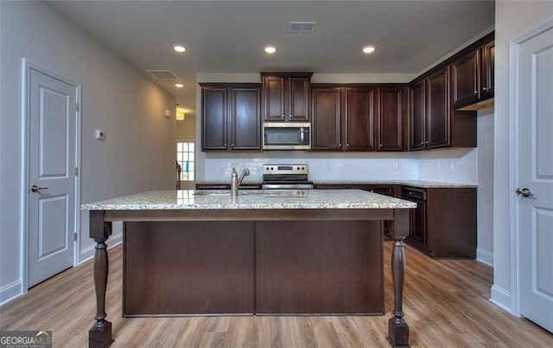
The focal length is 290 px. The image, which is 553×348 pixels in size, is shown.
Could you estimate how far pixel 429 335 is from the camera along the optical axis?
6.23 ft

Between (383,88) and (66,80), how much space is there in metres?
4.09

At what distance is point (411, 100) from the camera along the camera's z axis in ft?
14.4

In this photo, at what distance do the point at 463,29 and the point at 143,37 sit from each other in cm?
362

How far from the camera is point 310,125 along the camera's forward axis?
437 centimetres

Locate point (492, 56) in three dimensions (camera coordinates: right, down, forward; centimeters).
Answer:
(207, -113, 280)

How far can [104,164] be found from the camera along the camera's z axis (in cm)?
379

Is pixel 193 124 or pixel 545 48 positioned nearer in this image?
pixel 545 48

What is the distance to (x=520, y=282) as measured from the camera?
212cm

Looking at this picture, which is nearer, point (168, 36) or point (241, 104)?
point (168, 36)

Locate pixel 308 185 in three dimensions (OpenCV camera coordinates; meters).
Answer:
(0.47, 0.17, 4.19)

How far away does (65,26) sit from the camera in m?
3.05

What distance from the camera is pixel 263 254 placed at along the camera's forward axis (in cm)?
212

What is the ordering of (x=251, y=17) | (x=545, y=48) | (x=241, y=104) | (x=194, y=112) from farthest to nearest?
(x=194, y=112) > (x=241, y=104) > (x=251, y=17) > (x=545, y=48)

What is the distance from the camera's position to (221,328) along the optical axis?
1.97m

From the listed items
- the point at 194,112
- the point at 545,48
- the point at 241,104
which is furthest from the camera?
the point at 194,112

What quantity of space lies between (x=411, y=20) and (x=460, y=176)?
2.04m

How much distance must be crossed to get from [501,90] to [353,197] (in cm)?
151

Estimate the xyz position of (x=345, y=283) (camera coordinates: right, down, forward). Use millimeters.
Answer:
(500, 796, 2125)

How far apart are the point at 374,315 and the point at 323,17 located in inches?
108

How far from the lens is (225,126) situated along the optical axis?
4.38 metres

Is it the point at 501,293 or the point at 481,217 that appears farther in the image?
the point at 481,217

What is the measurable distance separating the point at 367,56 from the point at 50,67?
3692 millimetres
